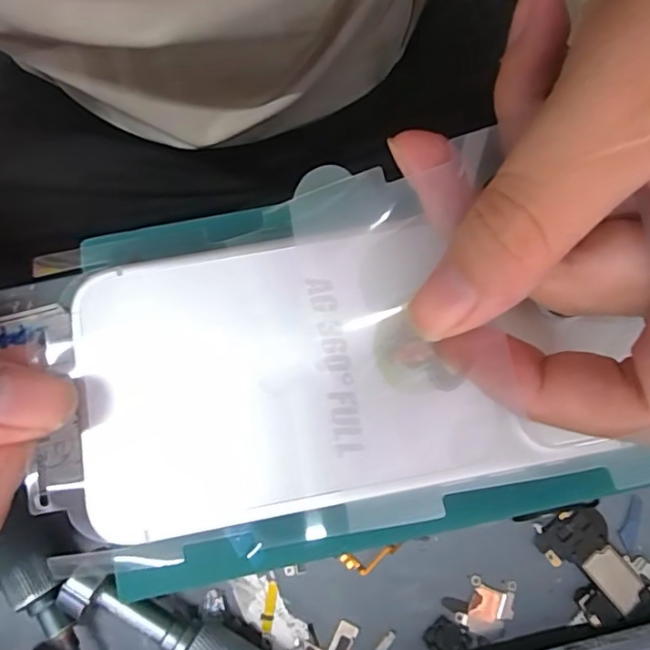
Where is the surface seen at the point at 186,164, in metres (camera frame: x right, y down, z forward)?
(-0.115, -0.137, 0.460)

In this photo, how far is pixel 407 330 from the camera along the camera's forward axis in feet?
0.446

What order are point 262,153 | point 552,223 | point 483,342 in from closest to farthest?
point 552,223 < point 483,342 < point 262,153

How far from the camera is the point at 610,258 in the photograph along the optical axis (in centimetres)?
11.6

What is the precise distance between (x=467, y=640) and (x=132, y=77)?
1.138ft

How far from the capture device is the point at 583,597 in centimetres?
15.2

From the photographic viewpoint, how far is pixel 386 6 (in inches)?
12.93

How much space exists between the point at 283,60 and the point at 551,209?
0.271 m

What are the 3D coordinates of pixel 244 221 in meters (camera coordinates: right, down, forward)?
(-0.023, -0.030, 0.156)

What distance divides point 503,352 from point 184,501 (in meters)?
0.093

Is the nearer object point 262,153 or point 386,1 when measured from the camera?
point 386,1

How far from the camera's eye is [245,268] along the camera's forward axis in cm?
15.3

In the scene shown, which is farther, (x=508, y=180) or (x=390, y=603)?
(x=390, y=603)

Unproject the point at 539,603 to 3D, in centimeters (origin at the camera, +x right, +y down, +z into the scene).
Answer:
(6.7, 8.7, 15.7)

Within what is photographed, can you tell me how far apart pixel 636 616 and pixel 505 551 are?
41 millimetres

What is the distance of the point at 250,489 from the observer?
0.144 metres

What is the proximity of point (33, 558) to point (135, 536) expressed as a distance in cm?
3.9

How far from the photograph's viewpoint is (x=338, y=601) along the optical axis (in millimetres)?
162

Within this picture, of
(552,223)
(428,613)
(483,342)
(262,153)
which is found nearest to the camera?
(552,223)

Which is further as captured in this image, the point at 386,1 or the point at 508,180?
the point at 386,1

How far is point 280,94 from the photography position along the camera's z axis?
354 mm

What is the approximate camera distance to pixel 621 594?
0.150 metres

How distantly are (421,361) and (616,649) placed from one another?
0.103m
